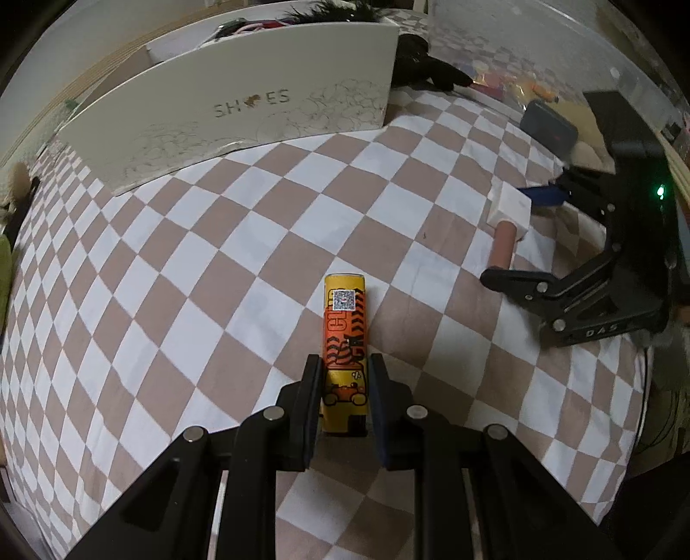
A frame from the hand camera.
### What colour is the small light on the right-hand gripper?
Green

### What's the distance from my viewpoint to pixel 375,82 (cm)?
about 17.3 centimetres

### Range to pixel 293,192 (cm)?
about 18.9 centimetres

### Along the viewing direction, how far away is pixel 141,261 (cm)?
about 16.5 centimetres

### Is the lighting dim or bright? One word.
Dim

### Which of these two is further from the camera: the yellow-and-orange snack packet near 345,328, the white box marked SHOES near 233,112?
the white box marked SHOES

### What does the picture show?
Black robot grippers work over a checkered cloth, with a small colourful packet between the nearest jaws and a white box behind.

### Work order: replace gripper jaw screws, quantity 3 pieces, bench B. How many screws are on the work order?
3 pieces

